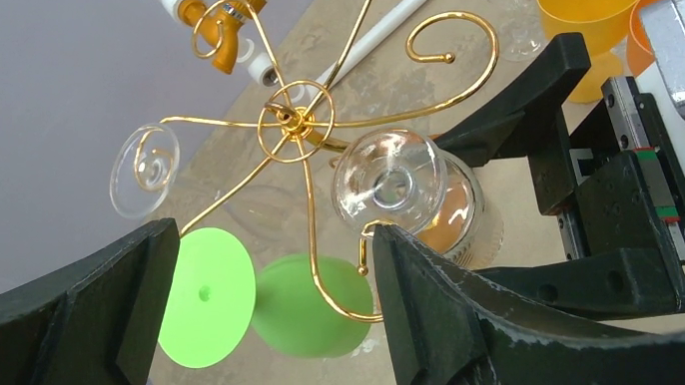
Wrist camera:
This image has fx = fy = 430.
Of the two candidates, the gold rack at pixel <303, 129> and the gold tap at pixel <226, 21>, the one nearest the TCP is the gold rack.
